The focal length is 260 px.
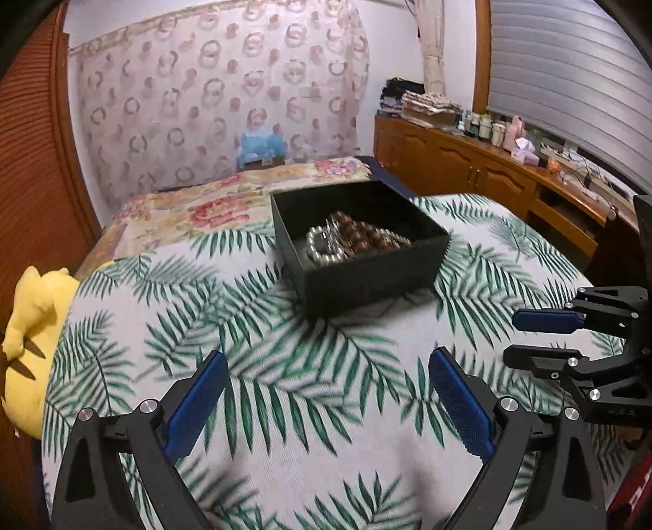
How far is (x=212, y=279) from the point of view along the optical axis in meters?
0.239

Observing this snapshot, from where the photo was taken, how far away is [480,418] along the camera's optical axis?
6.1 cm

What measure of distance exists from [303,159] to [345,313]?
201.2 centimetres

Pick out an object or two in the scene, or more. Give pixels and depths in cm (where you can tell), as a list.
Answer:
- floral cover (204, 204): 104.9 cm
- wooden cabinet (481, 171): 116.5 cm
- leaf-print cloth (288, 393): 15.4 cm
- yellow plush toy (32, 330)
- black open box (371, 280): 19.2 cm

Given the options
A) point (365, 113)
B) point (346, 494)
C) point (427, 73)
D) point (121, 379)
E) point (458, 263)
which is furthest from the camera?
point (365, 113)

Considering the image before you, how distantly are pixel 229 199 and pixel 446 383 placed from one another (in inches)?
45.12

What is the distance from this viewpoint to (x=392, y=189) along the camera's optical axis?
0.264 meters

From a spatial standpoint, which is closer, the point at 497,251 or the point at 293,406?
the point at 293,406

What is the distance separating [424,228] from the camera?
225mm

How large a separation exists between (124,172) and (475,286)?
226.8 cm

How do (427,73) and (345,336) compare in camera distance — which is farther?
(427,73)

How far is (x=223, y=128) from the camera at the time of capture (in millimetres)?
1641

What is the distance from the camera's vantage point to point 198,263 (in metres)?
0.258

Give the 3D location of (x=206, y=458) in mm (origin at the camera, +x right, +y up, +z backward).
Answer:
(-75, -118, -113)

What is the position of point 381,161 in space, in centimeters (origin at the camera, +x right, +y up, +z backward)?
(48.3, 91.2, -210.6)

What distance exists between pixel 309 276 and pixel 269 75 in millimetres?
2011

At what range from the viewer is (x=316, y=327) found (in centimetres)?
19.7

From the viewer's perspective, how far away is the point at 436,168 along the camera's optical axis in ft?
4.929
